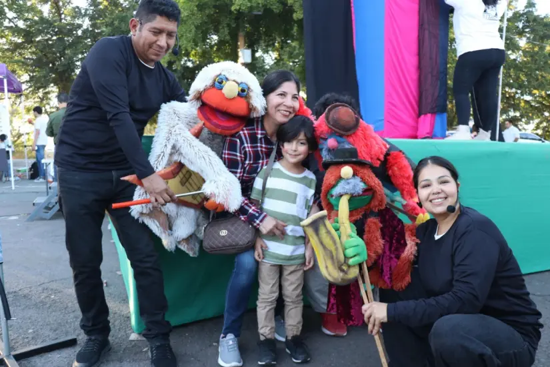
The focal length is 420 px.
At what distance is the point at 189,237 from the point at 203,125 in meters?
0.56

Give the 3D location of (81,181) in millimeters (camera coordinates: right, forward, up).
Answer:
(-878, 1884, 11)

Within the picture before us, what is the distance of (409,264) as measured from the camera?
1789 mm

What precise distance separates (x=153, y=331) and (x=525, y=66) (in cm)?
1609

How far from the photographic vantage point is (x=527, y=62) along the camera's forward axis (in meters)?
14.4

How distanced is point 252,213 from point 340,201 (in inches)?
17.4

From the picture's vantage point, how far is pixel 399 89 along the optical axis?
4.14 metres

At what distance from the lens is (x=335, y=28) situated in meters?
4.14

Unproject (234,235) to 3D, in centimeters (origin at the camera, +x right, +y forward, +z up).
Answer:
(-19, 195, -24)

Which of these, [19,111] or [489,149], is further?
[19,111]

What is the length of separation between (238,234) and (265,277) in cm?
29

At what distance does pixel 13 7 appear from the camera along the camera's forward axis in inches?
603

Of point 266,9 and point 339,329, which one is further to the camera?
point 266,9

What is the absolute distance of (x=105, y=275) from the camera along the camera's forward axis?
138 inches

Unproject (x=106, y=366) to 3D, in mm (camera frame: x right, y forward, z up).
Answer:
(-837, 2064, -908)

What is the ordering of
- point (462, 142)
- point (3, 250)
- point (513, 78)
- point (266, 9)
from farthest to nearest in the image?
1. point (513, 78)
2. point (266, 9)
3. point (3, 250)
4. point (462, 142)

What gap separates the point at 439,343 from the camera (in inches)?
57.1

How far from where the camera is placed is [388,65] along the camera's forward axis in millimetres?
4113

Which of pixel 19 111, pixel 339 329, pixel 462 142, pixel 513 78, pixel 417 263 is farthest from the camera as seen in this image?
pixel 19 111

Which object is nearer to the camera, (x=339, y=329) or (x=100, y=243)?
(x=100, y=243)

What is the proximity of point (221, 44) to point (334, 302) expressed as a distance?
38.4 ft

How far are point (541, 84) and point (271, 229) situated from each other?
16.6m

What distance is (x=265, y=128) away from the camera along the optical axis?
2.12 m
